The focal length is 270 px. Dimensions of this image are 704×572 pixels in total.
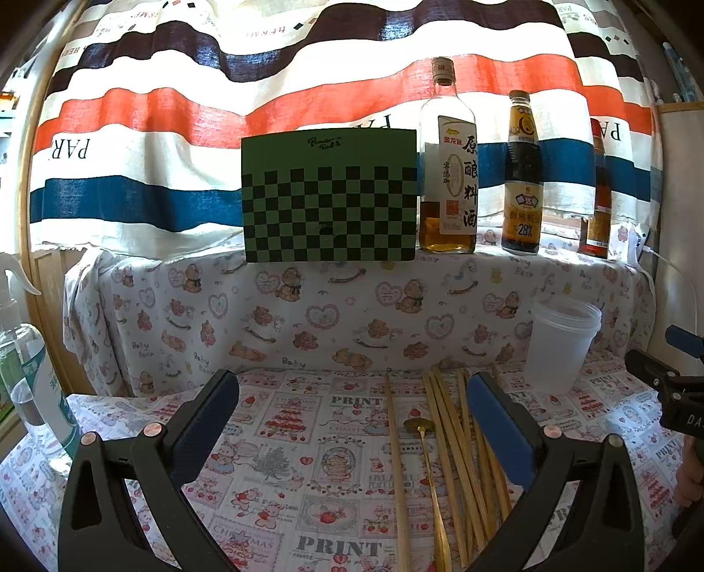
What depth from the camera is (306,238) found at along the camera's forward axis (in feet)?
0.851

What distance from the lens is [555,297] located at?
29.4 cm

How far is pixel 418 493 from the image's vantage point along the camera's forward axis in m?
0.158

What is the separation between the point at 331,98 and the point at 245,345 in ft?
1.133

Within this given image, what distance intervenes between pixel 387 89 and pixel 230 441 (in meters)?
0.462

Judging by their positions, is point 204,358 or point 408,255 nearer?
point 408,255

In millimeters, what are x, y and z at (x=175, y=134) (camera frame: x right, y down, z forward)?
(-220, -200, 243)

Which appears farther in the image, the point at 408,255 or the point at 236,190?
the point at 236,190

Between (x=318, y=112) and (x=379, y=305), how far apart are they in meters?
0.271

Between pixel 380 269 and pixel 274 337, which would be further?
pixel 274 337

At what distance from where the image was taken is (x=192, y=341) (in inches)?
12.66

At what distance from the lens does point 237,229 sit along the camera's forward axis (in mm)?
347

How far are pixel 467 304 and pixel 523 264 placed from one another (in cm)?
9.1

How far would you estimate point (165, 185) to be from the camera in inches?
10.78

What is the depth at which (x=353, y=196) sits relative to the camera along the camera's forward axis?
24.4 cm

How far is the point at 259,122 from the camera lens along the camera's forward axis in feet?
0.968

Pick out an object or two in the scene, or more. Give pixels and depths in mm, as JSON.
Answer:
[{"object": "gold spoon", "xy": [420, 424], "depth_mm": 230}]

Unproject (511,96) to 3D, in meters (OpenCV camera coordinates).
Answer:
(0.233, -0.287, 0.261)
